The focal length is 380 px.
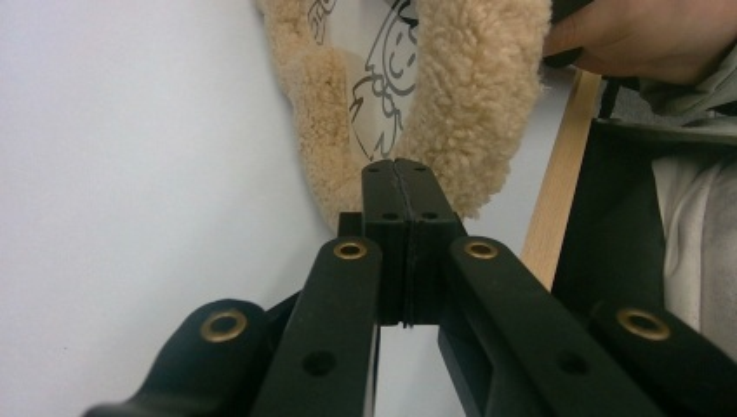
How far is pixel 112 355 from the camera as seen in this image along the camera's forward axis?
139 mm

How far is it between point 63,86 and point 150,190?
9.5cm

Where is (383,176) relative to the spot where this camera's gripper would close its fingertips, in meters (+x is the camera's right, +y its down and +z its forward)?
(0.000, -0.005, 0.006)

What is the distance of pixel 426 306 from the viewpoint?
0.295 feet

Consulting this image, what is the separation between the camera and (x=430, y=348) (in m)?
0.158

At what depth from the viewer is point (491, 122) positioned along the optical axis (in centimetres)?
11.8

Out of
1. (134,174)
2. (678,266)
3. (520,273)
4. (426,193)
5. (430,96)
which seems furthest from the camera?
(678,266)

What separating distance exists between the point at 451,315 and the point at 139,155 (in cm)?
18.0

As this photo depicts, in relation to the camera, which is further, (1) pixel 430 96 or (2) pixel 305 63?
(2) pixel 305 63

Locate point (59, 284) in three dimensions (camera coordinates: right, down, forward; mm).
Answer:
(-125, 30, 151)

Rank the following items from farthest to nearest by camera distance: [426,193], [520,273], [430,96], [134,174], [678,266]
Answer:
[678,266]
[134,174]
[430,96]
[426,193]
[520,273]

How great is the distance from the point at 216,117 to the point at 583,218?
0.253m

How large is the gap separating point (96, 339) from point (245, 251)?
0.063 m

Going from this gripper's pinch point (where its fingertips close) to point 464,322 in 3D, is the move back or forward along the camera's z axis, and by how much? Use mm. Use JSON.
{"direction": "back", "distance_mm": 32}

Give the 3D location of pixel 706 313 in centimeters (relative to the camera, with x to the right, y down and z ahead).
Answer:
(19.6, 6.1, 21.7)

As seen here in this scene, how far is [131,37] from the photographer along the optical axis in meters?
0.242

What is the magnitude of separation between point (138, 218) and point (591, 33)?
10.10 inches

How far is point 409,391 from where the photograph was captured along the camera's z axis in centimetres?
14.7

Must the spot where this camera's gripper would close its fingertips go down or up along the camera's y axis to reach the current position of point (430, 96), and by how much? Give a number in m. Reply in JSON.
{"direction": "up", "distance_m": 0.032}

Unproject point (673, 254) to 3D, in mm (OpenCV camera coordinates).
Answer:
(199, 30, 244)

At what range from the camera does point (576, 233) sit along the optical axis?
0.261 meters

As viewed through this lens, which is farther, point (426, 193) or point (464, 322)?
point (426, 193)

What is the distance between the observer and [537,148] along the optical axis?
0.768ft

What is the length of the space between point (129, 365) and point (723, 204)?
0.334 m

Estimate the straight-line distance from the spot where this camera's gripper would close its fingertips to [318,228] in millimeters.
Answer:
81

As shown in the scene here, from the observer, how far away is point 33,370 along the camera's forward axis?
0.437 ft

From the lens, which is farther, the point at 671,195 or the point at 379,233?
the point at 671,195
